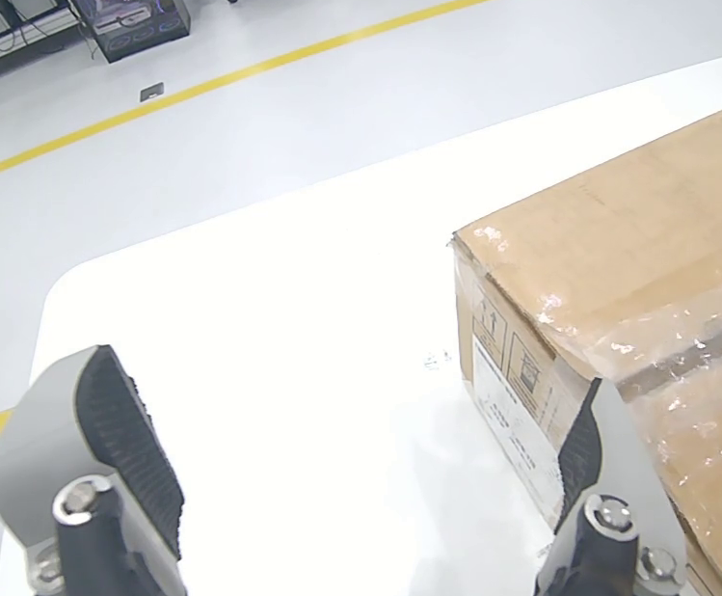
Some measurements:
Q1. Which sits closer to the camera, the spot at pixel (494, 507) or the spot at pixel (680, 200), in this frame? Format: JSON
A1. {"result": "spot at pixel (680, 200)"}

Q2. From where this photo was taken, how far away is the spot at pixel (480, 85) in centimetres? Round it. Format: JSON
A2. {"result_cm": 175}

Q3. Judge whether the spot at pixel (475, 338) lies more than 20 cm away from the camera. Format: JSON
A3. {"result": true}

